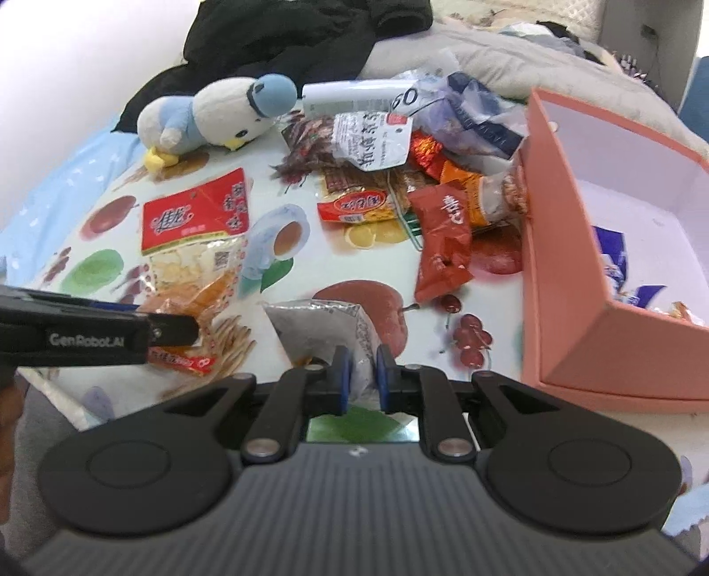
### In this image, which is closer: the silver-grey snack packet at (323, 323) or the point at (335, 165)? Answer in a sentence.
Between the point at (335, 165) and the silver-grey snack packet at (323, 323), the nearer to the camera turns out to be the silver-grey snack packet at (323, 323).

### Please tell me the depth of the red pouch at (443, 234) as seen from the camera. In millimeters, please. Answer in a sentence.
The red pouch at (443, 234) is at a depth of 290 mm.

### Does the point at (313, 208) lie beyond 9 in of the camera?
yes

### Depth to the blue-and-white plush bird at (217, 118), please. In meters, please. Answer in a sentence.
From where the picture was taken, the blue-and-white plush bird at (217, 118) is about 0.395 m away.

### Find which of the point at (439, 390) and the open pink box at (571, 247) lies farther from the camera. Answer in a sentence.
Of the point at (439, 390) and the open pink box at (571, 247), the one with the larger depth is the open pink box at (571, 247).

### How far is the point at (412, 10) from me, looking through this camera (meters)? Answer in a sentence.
The point at (412, 10) has a depth from the camera of 0.530 m.

